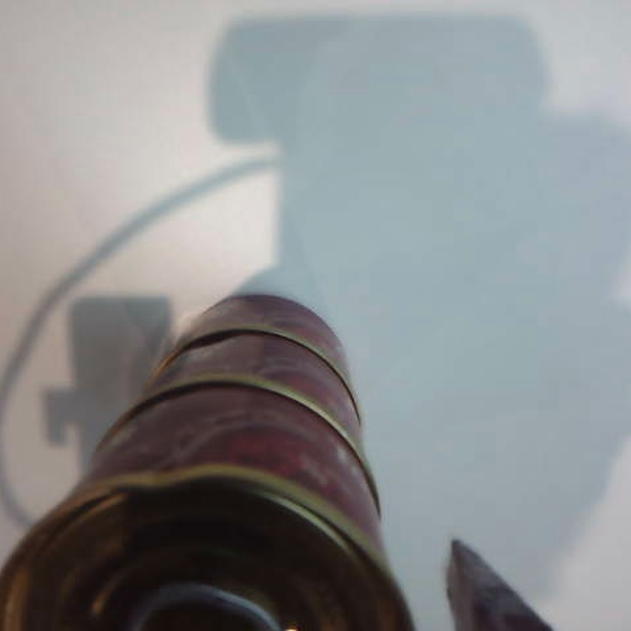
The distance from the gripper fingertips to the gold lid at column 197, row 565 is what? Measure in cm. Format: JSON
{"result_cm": 2.2}
